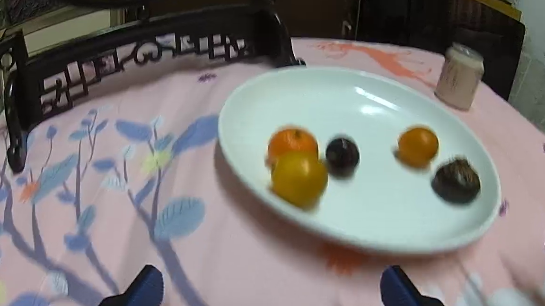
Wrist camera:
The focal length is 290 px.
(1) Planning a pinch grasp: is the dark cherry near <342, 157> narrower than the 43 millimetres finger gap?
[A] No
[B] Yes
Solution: [B] Yes
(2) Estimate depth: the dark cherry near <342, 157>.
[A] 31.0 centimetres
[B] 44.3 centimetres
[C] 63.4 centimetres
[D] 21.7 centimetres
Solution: [D] 21.7 centimetres
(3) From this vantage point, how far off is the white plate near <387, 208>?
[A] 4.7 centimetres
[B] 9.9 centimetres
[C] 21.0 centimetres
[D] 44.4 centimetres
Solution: [C] 21.0 centimetres
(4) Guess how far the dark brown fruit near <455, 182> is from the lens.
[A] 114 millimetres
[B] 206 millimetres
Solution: [B] 206 millimetres
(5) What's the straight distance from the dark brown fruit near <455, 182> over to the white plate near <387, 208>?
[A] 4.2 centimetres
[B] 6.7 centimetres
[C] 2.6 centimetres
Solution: [B] 6.7 centimetres
